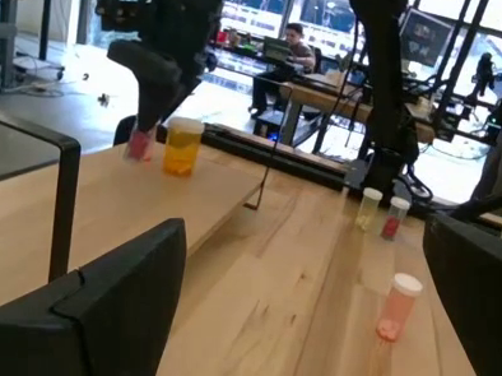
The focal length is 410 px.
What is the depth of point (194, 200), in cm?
47.1
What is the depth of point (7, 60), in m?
3.252
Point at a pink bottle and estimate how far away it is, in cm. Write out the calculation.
Pixel: (405, 291)
Endpoints: (382, 336), (411, 277)
Span in the image = sqrt((411 - 382)^2 + (336 - 277)^2) = 66 px
True span: about 6.5 cm
Distance = focal length * true span / span in the image = 410 * 6.5 / 66 = 40.4 cm
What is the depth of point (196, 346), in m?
0.326
